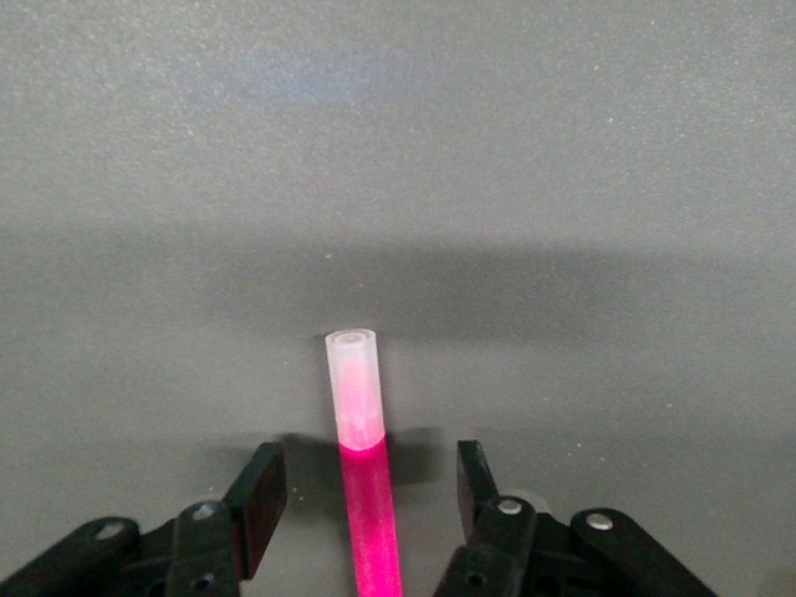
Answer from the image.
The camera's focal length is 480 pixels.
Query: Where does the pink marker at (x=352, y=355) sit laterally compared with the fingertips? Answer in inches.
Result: Left: 0.2 inches
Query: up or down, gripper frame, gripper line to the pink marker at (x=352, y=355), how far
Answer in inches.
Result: Up: 1.9 inches
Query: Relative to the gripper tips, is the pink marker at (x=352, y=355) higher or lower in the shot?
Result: Higher
